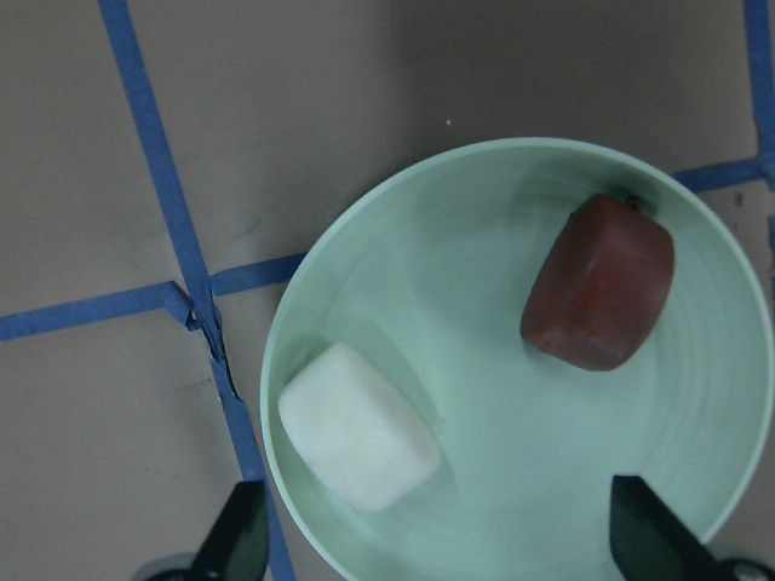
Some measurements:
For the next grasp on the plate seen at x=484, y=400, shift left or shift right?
right
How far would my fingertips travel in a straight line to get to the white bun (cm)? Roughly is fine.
5 centimetres
